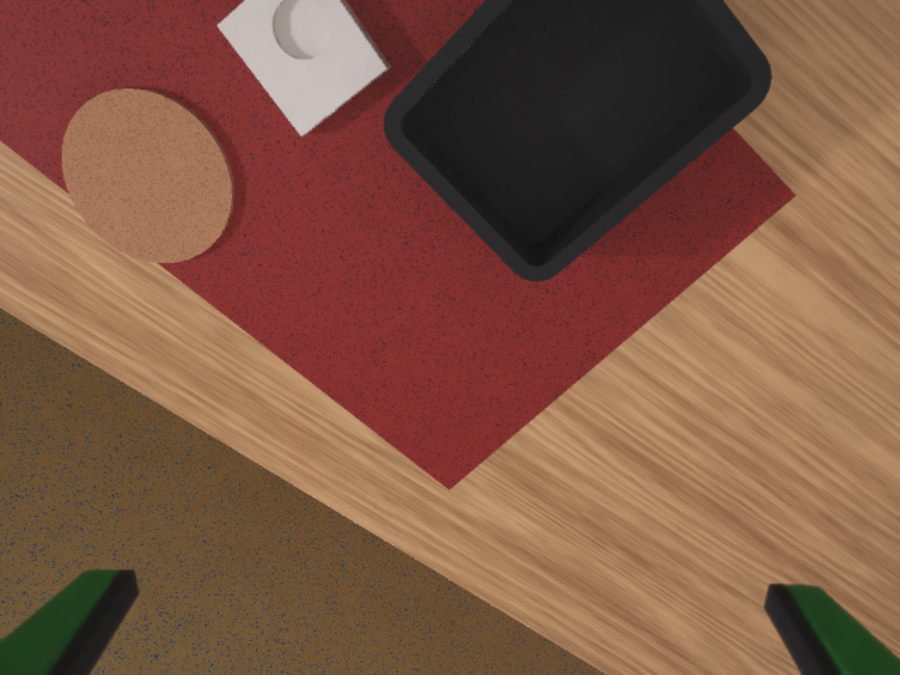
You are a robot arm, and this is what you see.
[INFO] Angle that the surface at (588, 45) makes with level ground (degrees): 0 degrees
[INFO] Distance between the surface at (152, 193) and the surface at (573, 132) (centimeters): 22 cm
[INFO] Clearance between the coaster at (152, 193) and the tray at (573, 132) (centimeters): 9 cm
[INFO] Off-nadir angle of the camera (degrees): 26 degrees
